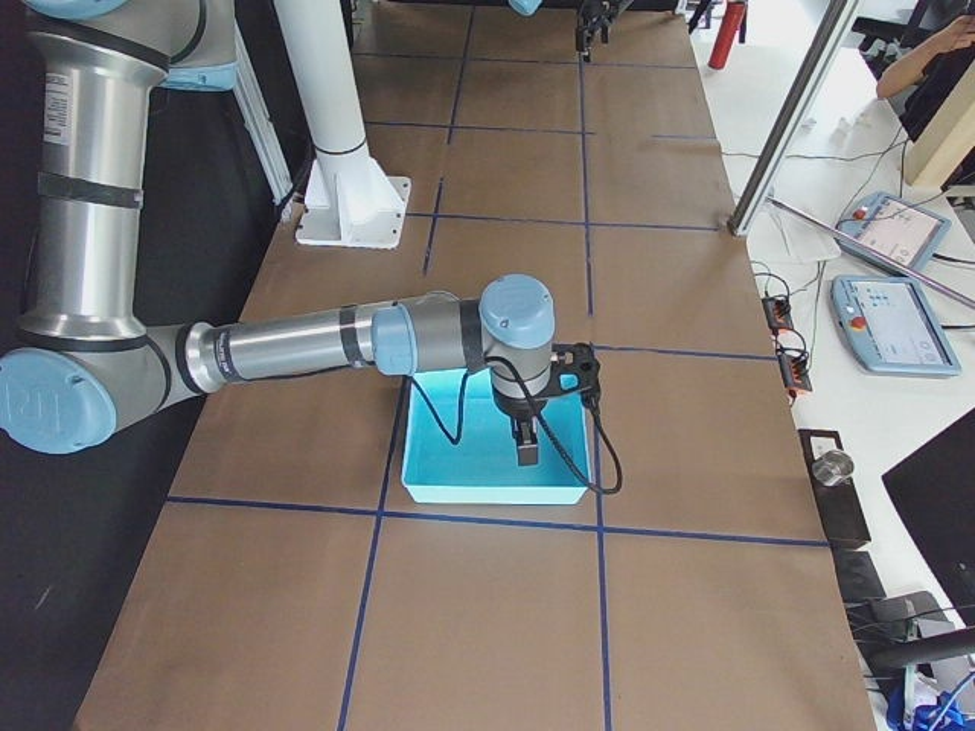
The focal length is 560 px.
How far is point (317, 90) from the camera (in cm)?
115.4
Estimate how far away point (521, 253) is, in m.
1.40
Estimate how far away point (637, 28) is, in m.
2.07
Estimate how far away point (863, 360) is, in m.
1.33
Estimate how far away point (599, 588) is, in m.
0.95
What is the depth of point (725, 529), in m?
1.01
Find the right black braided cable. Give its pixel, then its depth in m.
(454, 437), 1.104 m
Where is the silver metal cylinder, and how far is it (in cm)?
(835, 466), 109.0 cm
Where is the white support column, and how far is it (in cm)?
(349, 200), 137.1 cm
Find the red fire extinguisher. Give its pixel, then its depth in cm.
(732, 23), 195.5 cm
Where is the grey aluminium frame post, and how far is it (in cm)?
(832, 25), 102.9 cm
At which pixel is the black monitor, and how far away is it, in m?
(933, 488), 0.906 m
